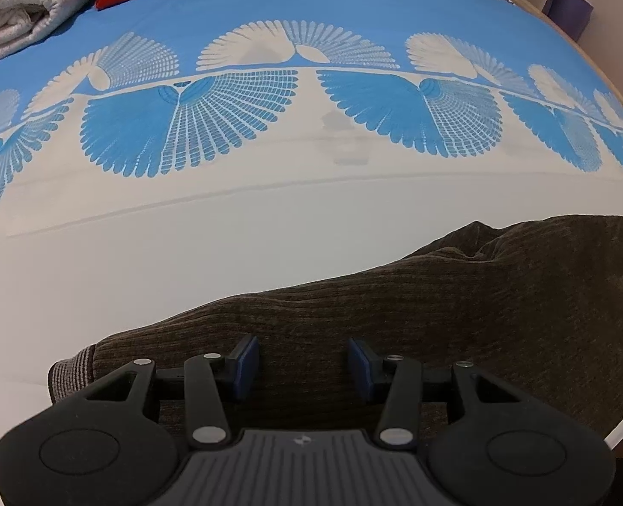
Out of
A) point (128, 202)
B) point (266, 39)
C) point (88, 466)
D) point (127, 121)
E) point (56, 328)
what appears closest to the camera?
point (88, 466)

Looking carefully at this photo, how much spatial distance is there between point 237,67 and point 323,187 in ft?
0.728

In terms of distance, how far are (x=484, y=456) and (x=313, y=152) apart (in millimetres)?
300

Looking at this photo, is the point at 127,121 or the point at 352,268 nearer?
the point at 352,268

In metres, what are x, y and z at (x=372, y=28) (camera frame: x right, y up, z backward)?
(0.106, 0.388, -0.447)

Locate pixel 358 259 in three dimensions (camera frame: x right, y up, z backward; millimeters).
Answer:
(39, -5, -267)

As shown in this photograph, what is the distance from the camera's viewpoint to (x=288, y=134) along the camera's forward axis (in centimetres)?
31.7

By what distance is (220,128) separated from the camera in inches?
12.33

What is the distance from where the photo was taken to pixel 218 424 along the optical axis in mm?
62

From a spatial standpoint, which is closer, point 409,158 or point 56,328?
point 56,328

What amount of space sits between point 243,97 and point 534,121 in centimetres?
44.9

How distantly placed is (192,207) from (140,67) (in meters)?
0.280

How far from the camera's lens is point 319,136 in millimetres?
320

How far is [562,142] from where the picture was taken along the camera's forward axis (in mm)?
391

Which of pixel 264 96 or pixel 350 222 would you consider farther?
pixel 264 96

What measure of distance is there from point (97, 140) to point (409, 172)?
0.352 m

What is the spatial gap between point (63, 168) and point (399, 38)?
21.06 inches

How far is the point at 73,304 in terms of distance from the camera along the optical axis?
0.220 meters

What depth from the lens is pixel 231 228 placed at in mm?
266

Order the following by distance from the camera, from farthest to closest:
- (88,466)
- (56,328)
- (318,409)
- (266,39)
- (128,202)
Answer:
(266,39), (128,202), (56,328), (318,409), (88,466)

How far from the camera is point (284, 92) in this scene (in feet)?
1.139

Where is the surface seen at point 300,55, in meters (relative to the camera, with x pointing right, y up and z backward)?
(-0.014, 0.275, -0.385)

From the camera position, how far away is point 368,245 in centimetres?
27.4
